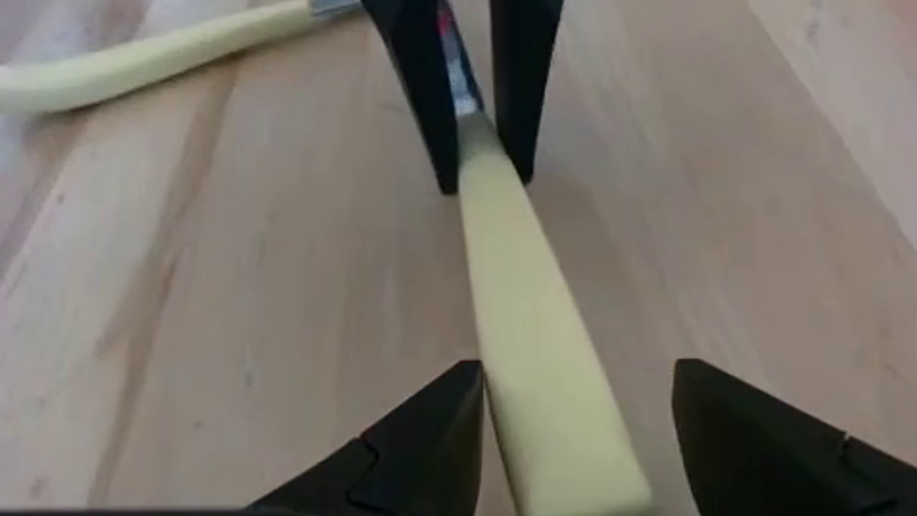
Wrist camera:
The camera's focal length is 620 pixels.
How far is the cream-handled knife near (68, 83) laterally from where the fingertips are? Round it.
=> 16 cm left
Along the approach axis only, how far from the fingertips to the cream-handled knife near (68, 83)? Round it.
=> 12 cm
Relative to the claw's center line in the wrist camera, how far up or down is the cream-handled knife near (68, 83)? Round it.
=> 4 cm up
